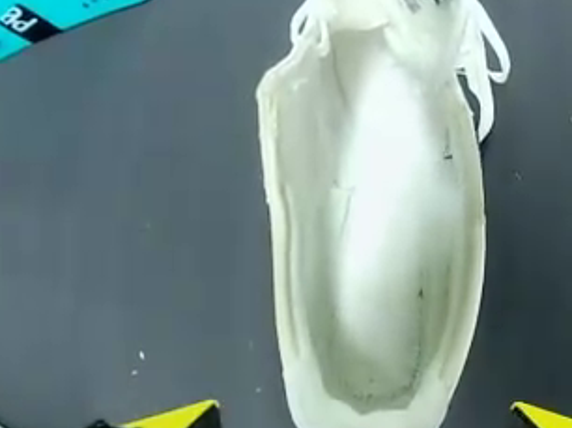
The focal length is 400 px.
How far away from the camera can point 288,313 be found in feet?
0.446

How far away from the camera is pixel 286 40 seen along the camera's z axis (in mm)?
260

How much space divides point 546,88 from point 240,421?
28.8 cm

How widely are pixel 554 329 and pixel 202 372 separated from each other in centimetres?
21.4

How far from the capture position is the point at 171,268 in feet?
0.816

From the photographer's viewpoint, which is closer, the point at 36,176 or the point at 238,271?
the point at 238,271

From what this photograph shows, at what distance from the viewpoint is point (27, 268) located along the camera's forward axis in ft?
0.967

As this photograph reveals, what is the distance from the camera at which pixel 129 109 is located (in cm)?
28.8

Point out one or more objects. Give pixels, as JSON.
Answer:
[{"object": "white shoe", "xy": [380, 189]}]

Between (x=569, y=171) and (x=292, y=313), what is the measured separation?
7.33 inches

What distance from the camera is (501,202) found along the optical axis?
0.200 metres

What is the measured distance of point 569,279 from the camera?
180 mm

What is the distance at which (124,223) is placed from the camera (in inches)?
10.51

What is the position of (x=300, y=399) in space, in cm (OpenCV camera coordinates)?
(0.3, 6.1, 12.1)

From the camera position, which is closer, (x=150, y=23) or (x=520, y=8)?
(x=520, y=8)

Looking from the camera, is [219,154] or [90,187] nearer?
[219,154]

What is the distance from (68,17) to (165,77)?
0.575ft

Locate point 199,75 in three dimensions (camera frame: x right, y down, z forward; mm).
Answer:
(-66, -102, 274)
